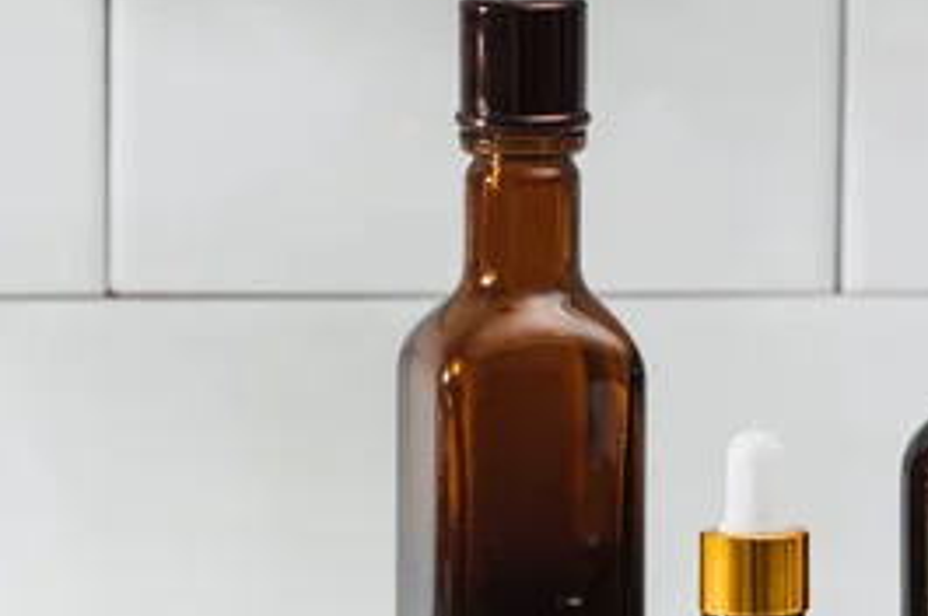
<question>Please estimate the real-world length of the gold dropper cap located at x=754, y=540, taking its longest visible dimension. Roughly is fine.</question>
<answer>Around 4 cm.</answer>
<question>teleop here, will the gold dropper cap located at x=754, y=540 fit between the pads at 0.84 cm open? True or false?</question>
<answer>False.</answer>
<question>What's the z-distance of the tall amber glass bottle located at x=527, y=481 from the camera? Roughly is fine.</question>
<answer>Around 104 cm.</answer>
<question>Please estimate how far the tall amber glass bottle located at x=527, y=481 lies from the gold dropper cap located at x=754, y=540. Roughly is fine.</question>
<answer>Around 8 cm.</answer>
